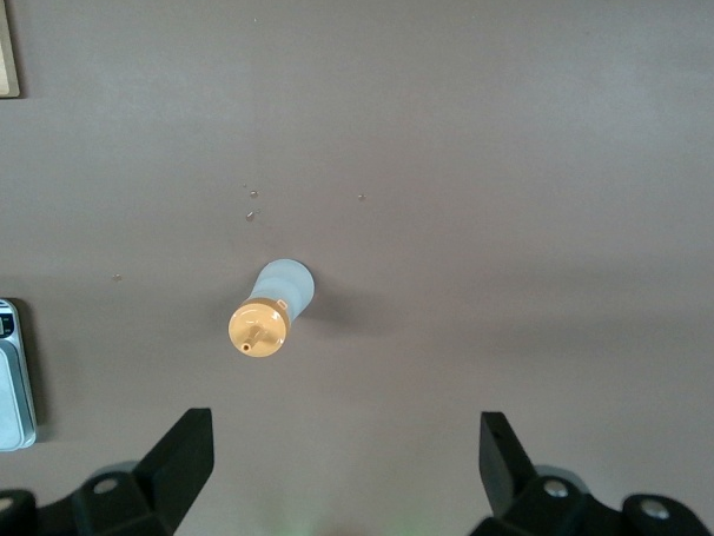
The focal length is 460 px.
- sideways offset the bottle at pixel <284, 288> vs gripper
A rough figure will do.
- Approximately 0.09 metres to the left.
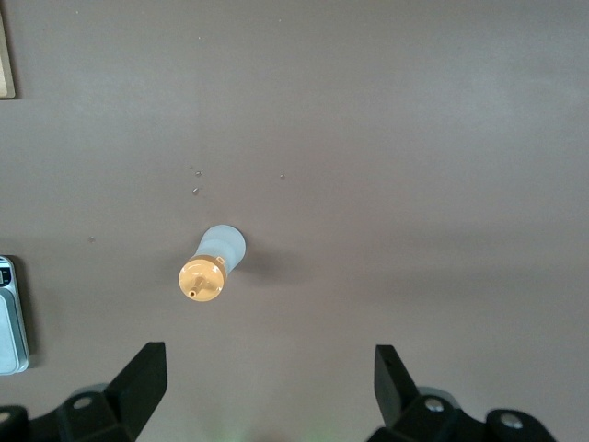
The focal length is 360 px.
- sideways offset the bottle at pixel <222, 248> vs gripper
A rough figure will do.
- Approximately 0.09 metres to the left.
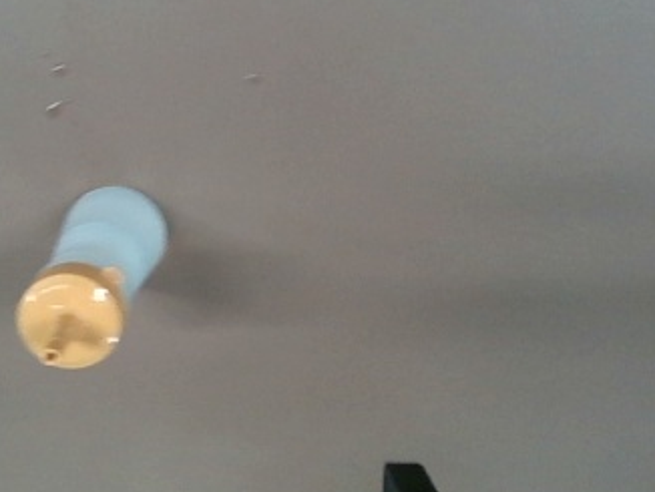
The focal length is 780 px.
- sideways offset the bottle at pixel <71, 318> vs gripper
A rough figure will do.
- Approximately 0.06 metres to the left.
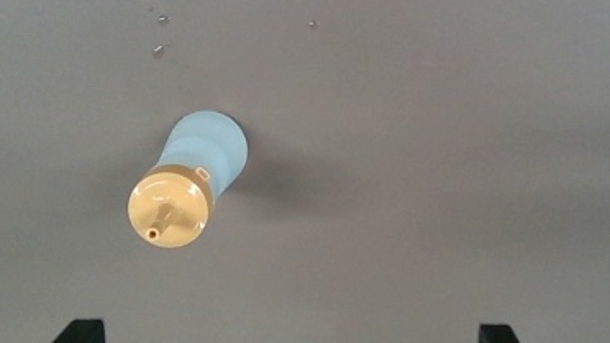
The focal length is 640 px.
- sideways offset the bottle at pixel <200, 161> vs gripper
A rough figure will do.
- Approximately 0.08 metres to the left.
